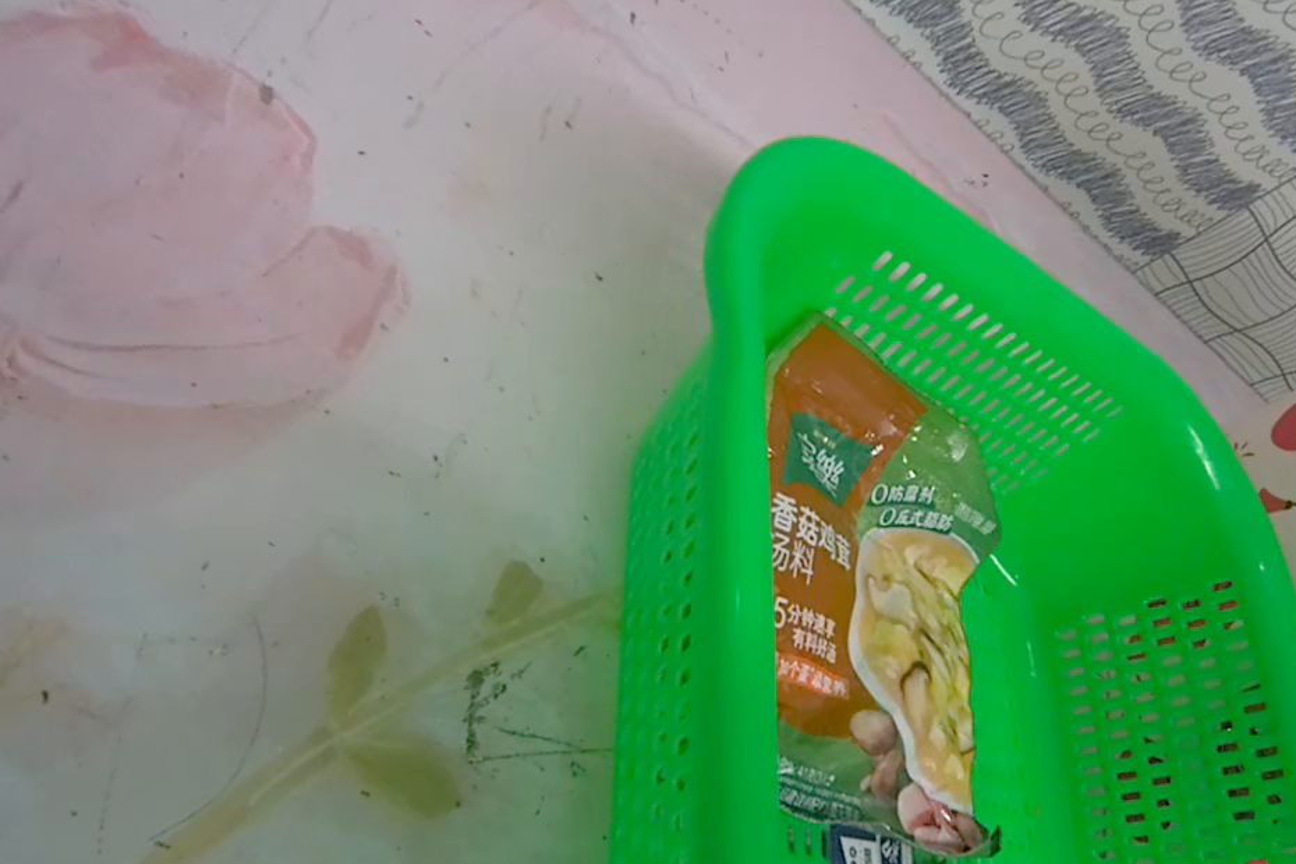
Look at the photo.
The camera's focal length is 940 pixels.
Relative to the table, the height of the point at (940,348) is 6.8 cm.
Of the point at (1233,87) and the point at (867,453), the point at (867,453) is lower.
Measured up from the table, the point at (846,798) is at 1.8 cm.
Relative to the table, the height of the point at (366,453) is 0.0 cm.
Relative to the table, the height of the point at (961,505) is 3.5 cm.
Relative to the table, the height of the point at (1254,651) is 8.6 cm.
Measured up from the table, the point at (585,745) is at 0.0 cm.
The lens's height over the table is 22.3 cm.
